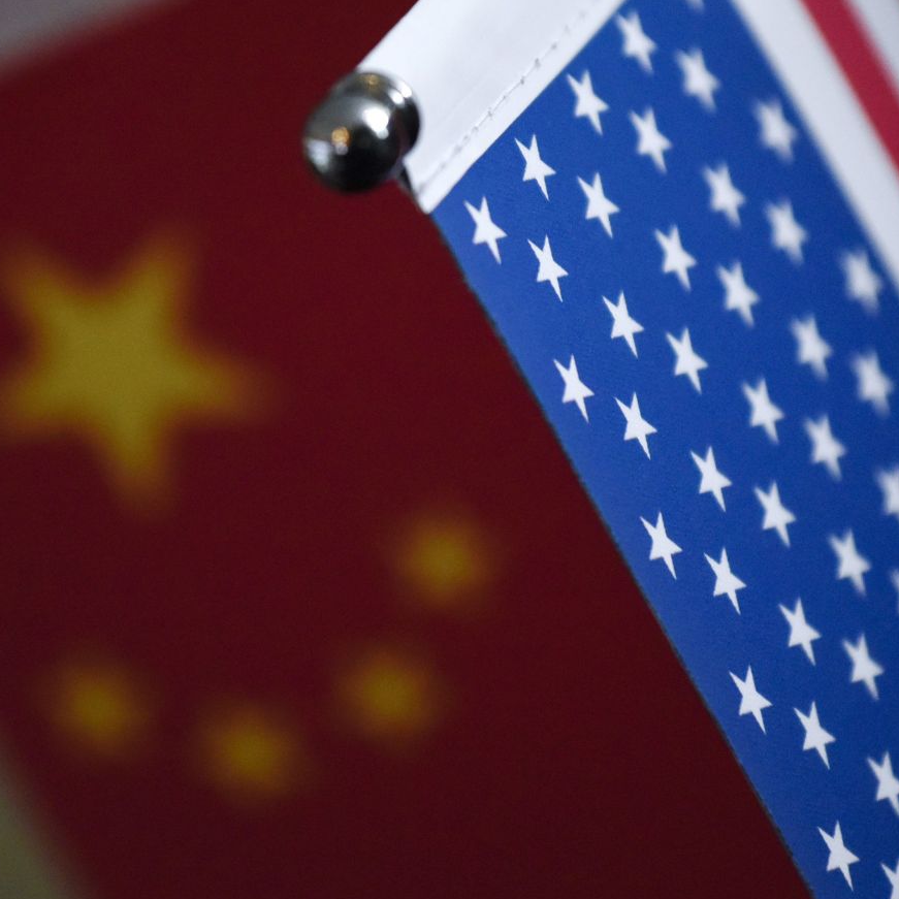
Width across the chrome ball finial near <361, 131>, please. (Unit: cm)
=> approximately 1.2 cm
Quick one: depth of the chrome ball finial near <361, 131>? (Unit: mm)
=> approximately 257 mm
